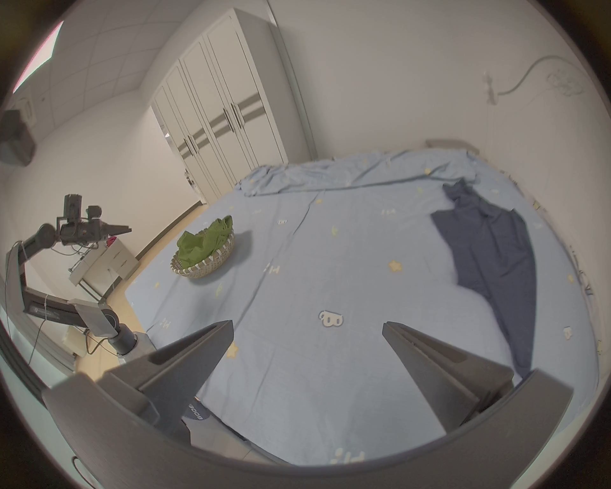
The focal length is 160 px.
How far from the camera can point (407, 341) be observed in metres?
0.064

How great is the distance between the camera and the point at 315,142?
162.2 centimetres

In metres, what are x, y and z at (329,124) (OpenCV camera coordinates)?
(0.255, -1.208, 1.434)

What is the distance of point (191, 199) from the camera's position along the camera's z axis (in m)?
3.239

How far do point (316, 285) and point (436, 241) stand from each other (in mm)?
349

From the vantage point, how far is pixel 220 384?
25.3cm

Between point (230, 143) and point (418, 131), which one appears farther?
point (230, 143)

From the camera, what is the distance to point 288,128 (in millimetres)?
1316

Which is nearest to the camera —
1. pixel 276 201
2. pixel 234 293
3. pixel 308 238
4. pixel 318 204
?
pixel 234 293

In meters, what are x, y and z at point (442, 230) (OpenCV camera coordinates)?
(0.402, -0.042, 0.393)

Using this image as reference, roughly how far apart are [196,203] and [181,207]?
381 mm

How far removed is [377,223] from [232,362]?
54.8cm

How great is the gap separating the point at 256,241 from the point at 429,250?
0.568 meters

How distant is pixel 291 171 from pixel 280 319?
903mm

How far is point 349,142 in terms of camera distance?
4.908 ft

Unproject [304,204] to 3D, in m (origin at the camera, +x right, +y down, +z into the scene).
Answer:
(-0.001, -0.181, 0.733)

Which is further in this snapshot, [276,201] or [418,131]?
[418,131]

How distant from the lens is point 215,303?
429 mm

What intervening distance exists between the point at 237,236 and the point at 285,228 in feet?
0.753

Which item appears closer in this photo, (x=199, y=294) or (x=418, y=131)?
(x=199, y=294)

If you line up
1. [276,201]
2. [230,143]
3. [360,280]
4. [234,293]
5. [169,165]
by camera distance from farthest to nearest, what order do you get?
1. [169,165]
2. [230,143]
3. [276,201]
4. [234,293]
5. [360,280]

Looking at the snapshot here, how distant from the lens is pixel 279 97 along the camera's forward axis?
113.6cm

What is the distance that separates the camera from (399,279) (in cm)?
33.8
